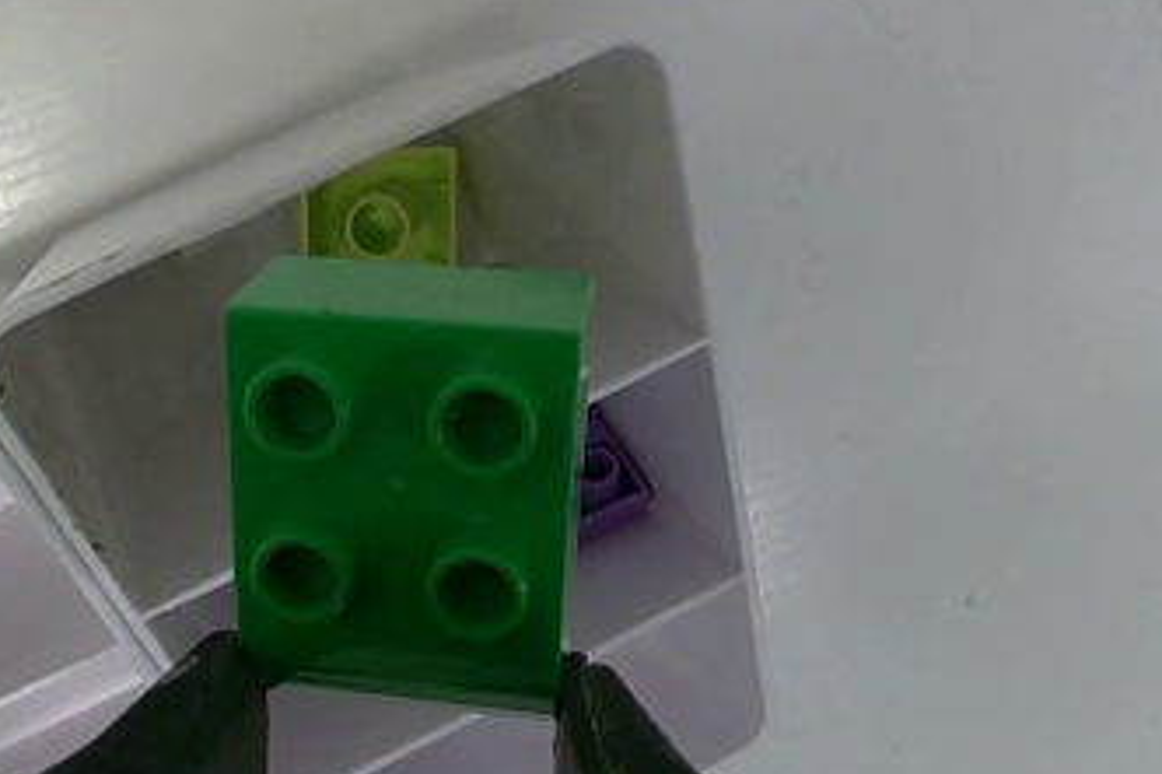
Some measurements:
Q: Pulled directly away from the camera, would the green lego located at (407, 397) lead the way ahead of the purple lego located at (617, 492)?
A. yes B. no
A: B
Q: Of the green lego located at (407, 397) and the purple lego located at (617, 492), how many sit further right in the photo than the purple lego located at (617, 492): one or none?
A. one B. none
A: B
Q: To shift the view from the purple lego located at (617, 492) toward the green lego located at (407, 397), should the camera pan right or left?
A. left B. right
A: A
